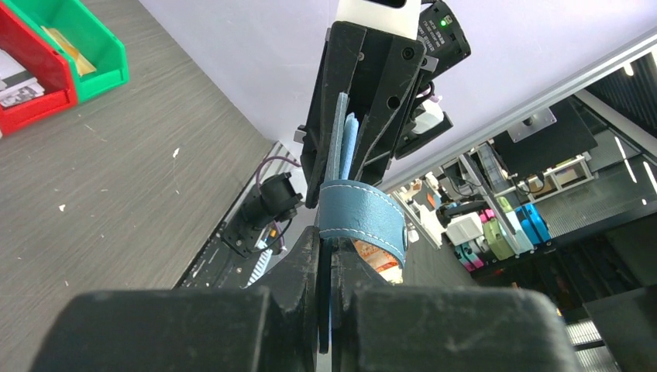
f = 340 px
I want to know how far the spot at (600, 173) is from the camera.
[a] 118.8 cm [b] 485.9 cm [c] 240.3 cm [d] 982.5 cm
b
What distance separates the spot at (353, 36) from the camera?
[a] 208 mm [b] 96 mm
a
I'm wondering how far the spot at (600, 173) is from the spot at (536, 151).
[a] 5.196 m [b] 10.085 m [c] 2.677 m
a
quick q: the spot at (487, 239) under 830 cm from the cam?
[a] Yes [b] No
a
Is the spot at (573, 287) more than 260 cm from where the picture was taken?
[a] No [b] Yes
b
